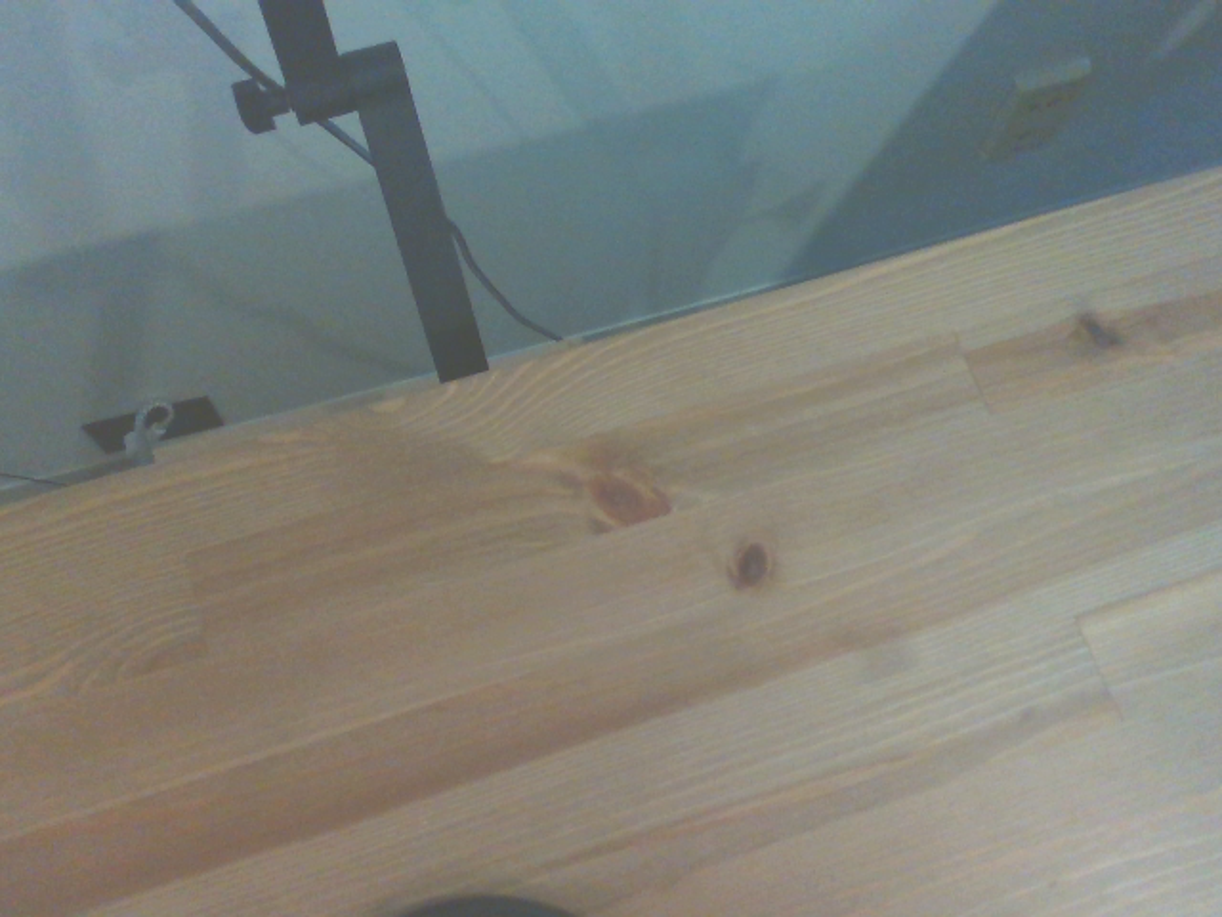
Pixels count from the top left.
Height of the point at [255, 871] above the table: 0 mm
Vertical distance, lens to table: 474 mm
